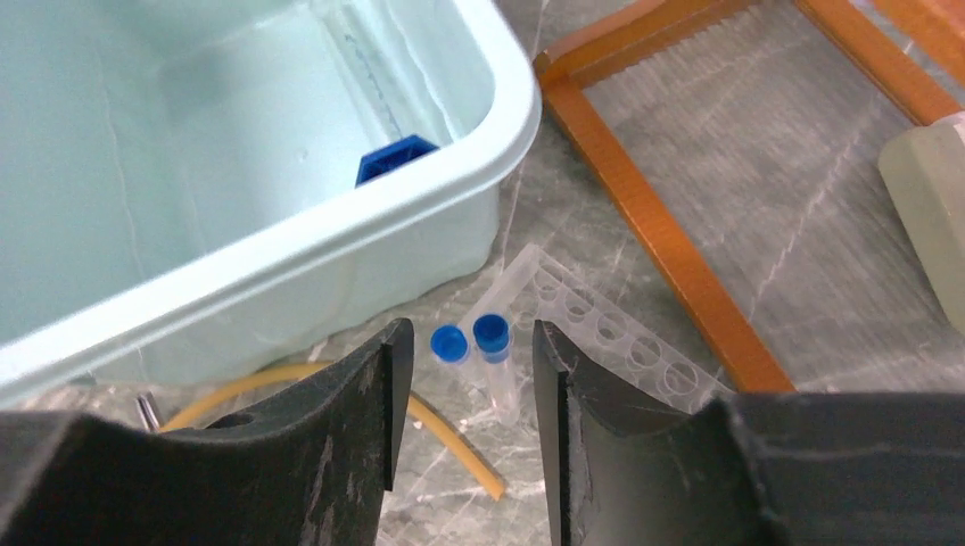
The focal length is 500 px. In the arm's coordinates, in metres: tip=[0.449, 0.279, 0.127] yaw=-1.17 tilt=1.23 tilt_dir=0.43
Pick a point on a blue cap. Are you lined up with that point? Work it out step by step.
Blue cap: at (447, 344)
Spot straight below the gripper: (484, 355)
Error right in the image ≈ -0.014 m
Error up in the image ≈ 0.004 m
Image right, in the arm's axes = (cos(yaw), sin(yaw)) = (cos(-1.17), sin(-1.17)) = (0.390, -0.921)
Image up, in the arm's axes = (-sin(yaw), cos(yaw)) = (0.921, 0.390)
Move = error right × image right + error up × image up = -0.014 × (0.390, -0.921) + 0.004 × (0.921, 0.390) = (-0.002, 0.014) m
New position = tip + move = (0.449, 0.279) + (-0.002, 0.014) = (0.447, 0.293) m
Distance to move = √((-0.002)² + 0.014²) = 0.014 m
Lined up (within 0.02 m)? 0.014 < 0.02, so yes
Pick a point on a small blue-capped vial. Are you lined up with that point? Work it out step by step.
Small blue-capped vial: at (491, 329)
Spot straight below the gripper: (484, 355)
Error right in the image ≈ 0.003 m
Error up in the image ≈ 0.009 m
Image right, in the arm's axes = (cos(yaw), sin(yaw)) = (cos(-1.17), sin(-1.17)) = (0.390, -0.921)
Image up, in the arm's axes = (-sin(yaw), cos(yaw)) = (0.921, 0.390)
Move = error right × image right + error up × image up = 0.003 × (0.390, -0.921) + 0.009 × (0.921, 0.390) = (0.009, 0.001) m
New position = tip + move = (0.449, 0.279) + (0.009, 0.001) = (0.458, 0.280) m
Distance to move = √(0.009² + 0.001²) = 0.009 m
Lined up (within 0.02 m)? 0.009 < 0.02, so yes
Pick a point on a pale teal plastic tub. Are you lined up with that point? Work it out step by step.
Pale teal plastic tub: at (168, 179)
Spot straight below the gripper: (484, 355)
Error right in the image ≈ -0.208 m
Error up in the image ≈ 0.126 m
Image right, in the arm's axes = (cos(yaw), sin(yaw)) = (cos(-1.17), sin(-1.17)) = (0.390, -0.921)
Image up, in the arm's axes = (-sin(yaw), cos(yaw)) = (0.921, 0.390)
Move = error right × image right + error up × image up = -0.208 × (0.390, -0.921) + 0.126 × (0.921, 0.390) = (0.035, 0.241) m
New position = tip + move = (0.449, 0.279) + (0.035, 0.241) = (0.484, 0.520) m
Distance to move = √(0.035² + 0.241²) = 0.244 m
Lined up (within 0.02 m)? 0.244 ≥ 0.02, so no
